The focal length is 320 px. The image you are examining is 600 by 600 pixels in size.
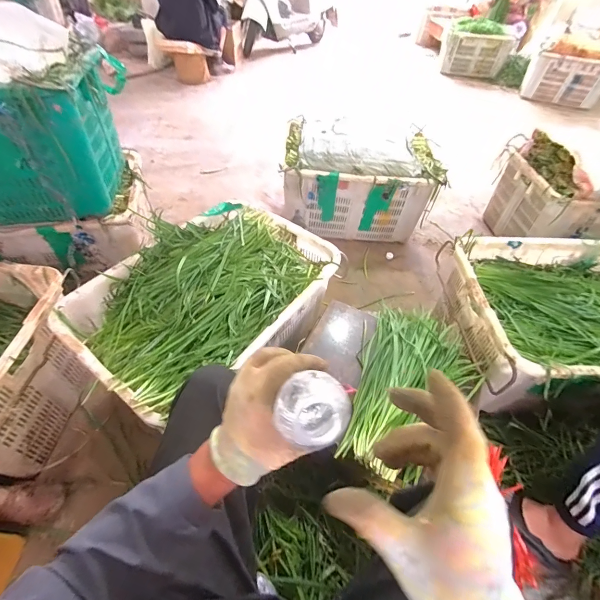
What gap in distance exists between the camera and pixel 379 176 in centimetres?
125.9

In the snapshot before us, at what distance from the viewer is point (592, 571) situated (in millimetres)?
767

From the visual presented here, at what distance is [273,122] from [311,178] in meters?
1.57

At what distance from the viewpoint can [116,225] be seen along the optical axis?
1035mm

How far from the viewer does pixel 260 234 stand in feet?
3.33

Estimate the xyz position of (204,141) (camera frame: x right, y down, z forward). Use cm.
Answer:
(-72.2, -120.2, 241.2)

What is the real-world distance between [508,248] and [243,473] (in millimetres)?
1065

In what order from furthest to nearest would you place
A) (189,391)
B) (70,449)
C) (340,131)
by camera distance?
(340,131) → (70,449) → (189,391)

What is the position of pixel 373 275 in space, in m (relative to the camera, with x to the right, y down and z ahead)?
(0.326, -0.108, 1.418)

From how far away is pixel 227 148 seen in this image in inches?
91.57

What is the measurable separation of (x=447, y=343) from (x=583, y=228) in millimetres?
917

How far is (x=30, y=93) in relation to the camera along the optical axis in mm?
717

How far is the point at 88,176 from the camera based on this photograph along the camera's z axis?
36.10 inches

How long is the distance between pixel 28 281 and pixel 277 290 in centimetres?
68.4

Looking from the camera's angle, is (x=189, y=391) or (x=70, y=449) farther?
(x=70, y=449)

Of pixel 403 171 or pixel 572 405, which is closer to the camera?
pixel 572 405

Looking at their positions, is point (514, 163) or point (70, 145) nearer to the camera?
point (70, 145)

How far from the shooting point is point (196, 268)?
3.014 feet

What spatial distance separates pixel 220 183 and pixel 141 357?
1.51 meters

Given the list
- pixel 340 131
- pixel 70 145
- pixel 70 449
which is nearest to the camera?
pixel 70 145

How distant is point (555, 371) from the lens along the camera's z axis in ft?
2.35

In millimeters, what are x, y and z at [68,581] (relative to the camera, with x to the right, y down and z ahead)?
(-221, 268, 304)

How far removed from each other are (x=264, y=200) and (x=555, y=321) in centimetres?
137.8
